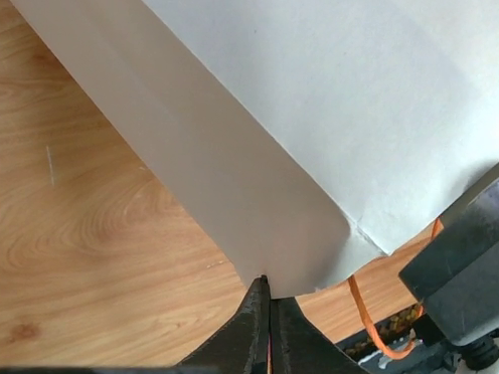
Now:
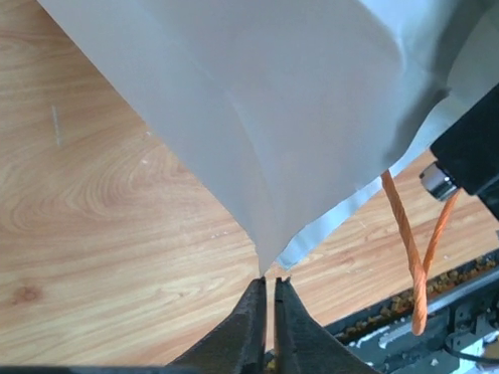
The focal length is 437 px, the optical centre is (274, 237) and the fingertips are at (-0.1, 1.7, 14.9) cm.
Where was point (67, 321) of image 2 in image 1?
[65, 356]
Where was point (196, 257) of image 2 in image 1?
[192, 287]
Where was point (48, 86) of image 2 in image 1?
[42, 128]
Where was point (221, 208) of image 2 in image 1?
[209, 239]
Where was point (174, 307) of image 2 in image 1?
[172, 337]
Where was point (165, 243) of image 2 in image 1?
[161, 275]
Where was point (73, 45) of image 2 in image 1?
[66, 88]
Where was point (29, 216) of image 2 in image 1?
[25, 255]
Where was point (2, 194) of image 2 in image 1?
out of view
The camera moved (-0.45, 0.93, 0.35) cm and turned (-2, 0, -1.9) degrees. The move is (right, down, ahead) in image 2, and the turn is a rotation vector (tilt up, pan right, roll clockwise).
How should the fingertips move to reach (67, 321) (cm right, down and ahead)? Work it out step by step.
Match in image 1: (65, 356)
Lens distortion: small, but the point shifts too little to triangulate reliably
Estimated depth ≈ 28.4 cm
Right of the camera ≈ -13.6 cm
Down from the camera ≈ 5.5 cm
Offset = (right, down, depth) - fingertips = (-13.6, 5.5, 28.4) - (-0.1, 1.7, 14.9) = (-13.5, 3.8, 13.5) cm
Between the fingers? no
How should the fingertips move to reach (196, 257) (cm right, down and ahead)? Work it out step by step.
Match in image 1: (192, 287)
Lens distortion: small
With the camera's turn undone = (192, 287) rotated by (2, 0, 1.9) degrees = (191, 269)
Parallax in y = 269 - 257 = 12 px
Pixels from centre = 269 - 237 = 32 px
Depth = (focal length · move down - pixels from centre · move ahead) / parallax = (437 · 0.93 - 32 · 0.35) / 12 = (406.41 - 11.2) / 12 = 395.21 / 12 = 32.9 cm
Right of the camera = (x - centre x) · depth / focal length = (196 - 274) · 32.9 / 437 = -5.9 cm
Down from the camera = (y - centre y) · depth / focal length = (257 - 237) · 32.9 / 437 = 1.5 cm
Offset = (right, down, depth) - fingertips = (-5.9, 1.5, 32.9) - (-0.1, 1.7, 14.9) = (-5.8, -0.2, 18.0) cm
Between the fingers? no
